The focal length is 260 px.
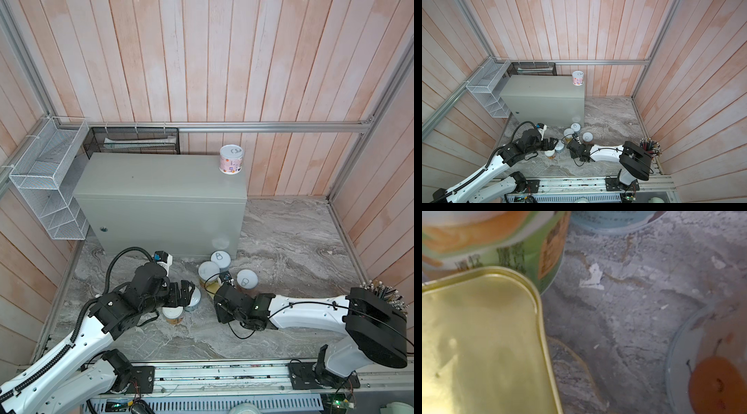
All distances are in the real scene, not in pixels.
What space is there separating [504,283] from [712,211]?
0.407 ft

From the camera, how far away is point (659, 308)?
0.145m

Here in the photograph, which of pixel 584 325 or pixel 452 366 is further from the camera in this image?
pixel 584 325

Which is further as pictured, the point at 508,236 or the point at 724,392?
the point at 724,392

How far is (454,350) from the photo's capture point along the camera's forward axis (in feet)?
0.230

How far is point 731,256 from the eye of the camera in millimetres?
158

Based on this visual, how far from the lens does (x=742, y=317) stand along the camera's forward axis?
10.2cm

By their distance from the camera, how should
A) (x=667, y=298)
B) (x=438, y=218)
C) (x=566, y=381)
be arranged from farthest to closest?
(x=667, y=298)
(x=566, y=381)
(x=438, y=218)

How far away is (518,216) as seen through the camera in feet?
0.217

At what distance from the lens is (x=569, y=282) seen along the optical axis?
139 mm

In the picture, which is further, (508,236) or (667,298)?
(667,298)

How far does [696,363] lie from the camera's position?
11.5 cm

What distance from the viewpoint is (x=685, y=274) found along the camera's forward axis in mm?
152

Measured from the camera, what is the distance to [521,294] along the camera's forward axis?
0.265ft

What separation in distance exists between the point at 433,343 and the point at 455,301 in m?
0.014

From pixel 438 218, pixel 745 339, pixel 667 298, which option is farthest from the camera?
pixel 667 298

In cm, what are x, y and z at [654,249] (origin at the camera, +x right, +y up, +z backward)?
(3.2, 2.9, -15.2)

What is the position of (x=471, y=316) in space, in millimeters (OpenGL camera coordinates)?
(-35, -1, -75)

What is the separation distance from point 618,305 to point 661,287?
0.075 feet

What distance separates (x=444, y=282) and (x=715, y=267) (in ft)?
0.433

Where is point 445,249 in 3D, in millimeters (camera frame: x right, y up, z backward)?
(-39, 17, -67)

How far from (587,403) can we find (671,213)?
0.102m
